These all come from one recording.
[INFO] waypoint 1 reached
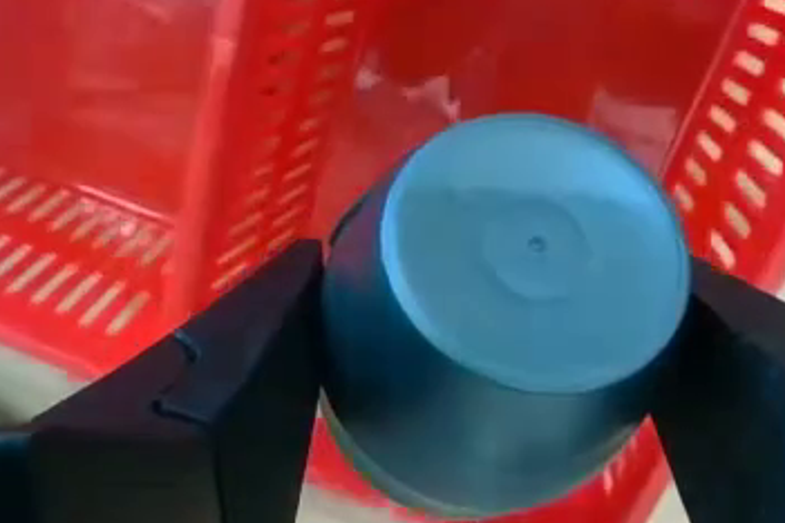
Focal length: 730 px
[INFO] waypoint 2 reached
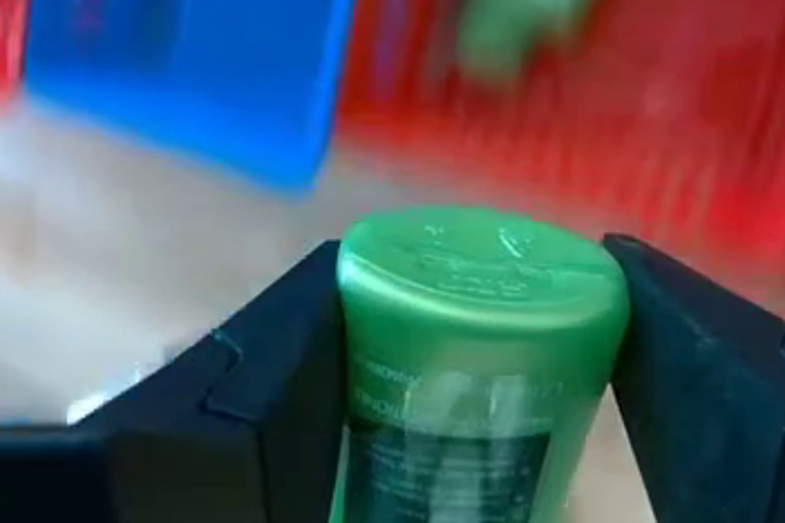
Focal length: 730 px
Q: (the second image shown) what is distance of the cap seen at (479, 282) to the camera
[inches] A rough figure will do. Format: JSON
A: {"answer_in": 3}
